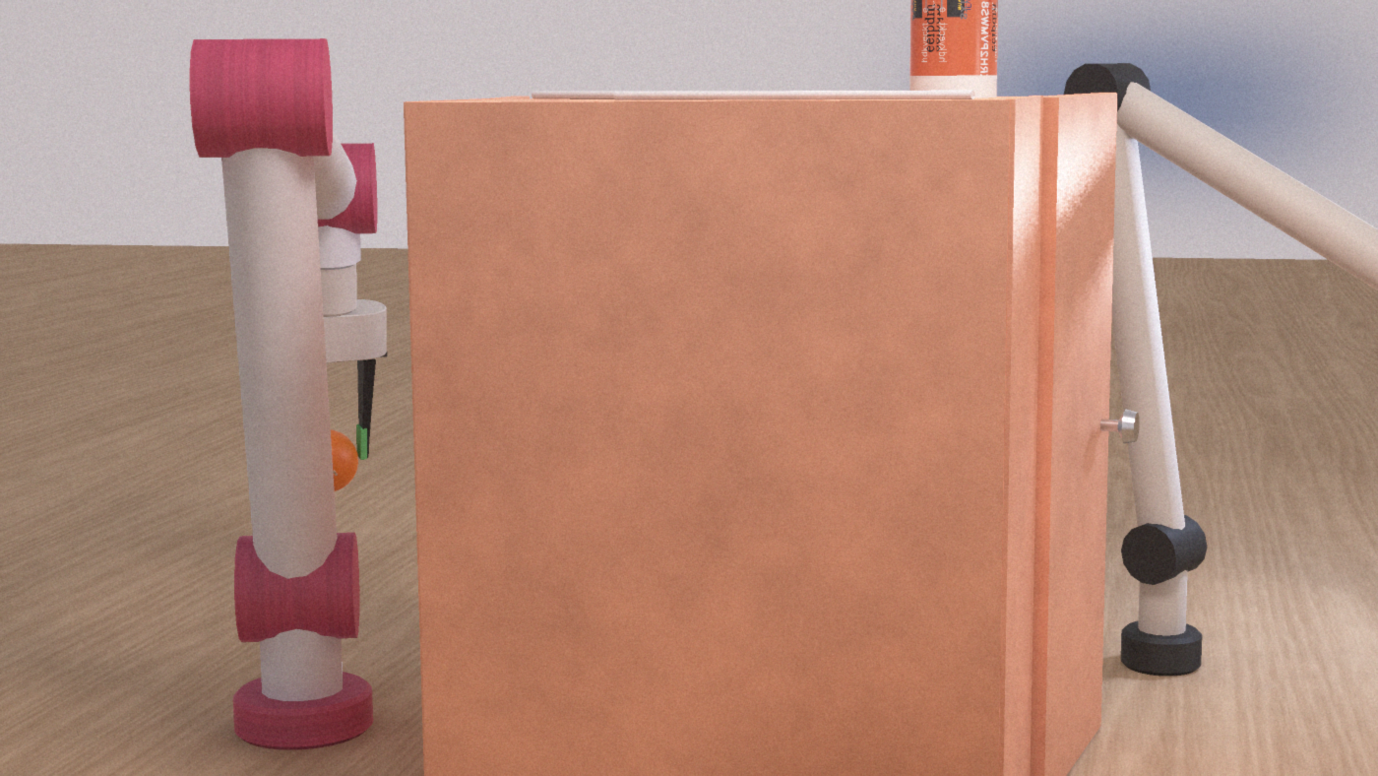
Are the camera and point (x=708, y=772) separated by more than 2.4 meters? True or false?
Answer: False
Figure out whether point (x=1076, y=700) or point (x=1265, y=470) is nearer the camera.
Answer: point (x=1076, y=700)
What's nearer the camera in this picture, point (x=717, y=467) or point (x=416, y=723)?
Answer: point (x=717, y=467)
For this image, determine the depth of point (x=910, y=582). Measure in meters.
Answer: 1.29
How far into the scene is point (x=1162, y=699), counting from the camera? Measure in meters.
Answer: 1.73
